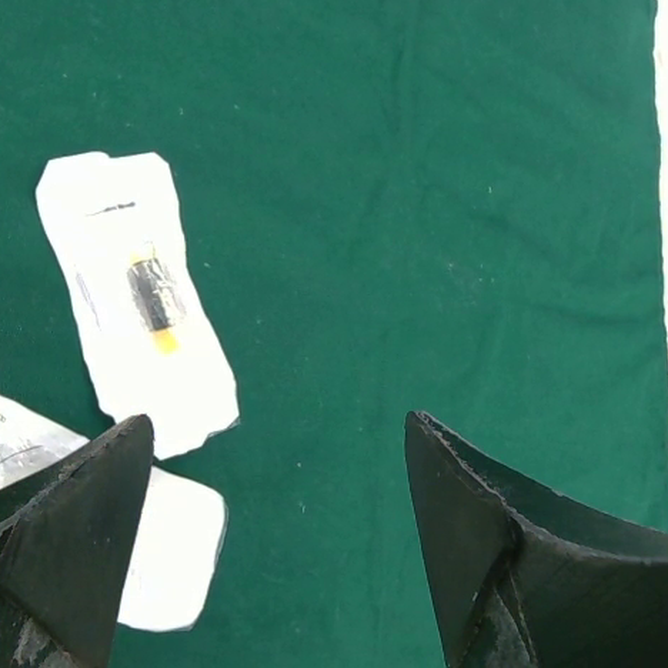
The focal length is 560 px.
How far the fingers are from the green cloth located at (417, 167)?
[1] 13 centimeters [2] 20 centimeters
[2] 20 centimeters
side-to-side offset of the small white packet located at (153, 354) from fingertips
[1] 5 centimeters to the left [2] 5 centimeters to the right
[1] 5 centimeters to the left
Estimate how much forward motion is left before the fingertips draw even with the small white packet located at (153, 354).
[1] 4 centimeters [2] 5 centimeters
[2] 5 centimeters
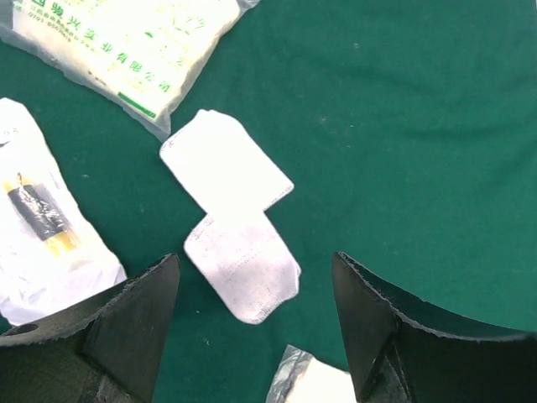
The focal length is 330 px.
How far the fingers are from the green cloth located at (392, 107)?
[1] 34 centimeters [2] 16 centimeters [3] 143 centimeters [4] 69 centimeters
[2] 16 centimeters
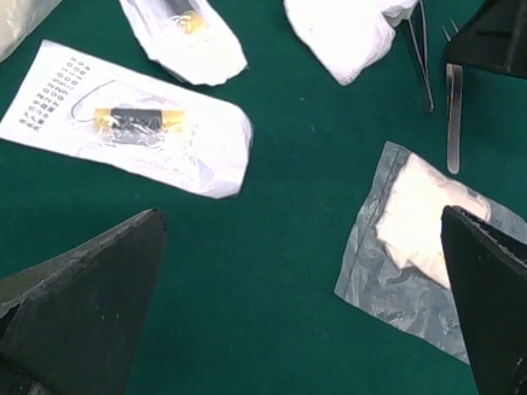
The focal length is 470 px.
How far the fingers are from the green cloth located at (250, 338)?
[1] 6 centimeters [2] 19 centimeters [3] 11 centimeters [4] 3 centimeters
[3] 11 centimeters
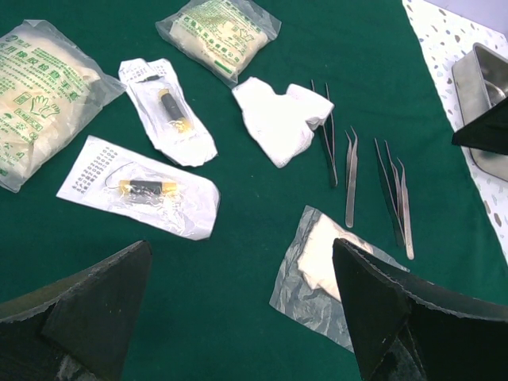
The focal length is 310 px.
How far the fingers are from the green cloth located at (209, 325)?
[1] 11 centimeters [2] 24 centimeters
[1] 11 centimeters
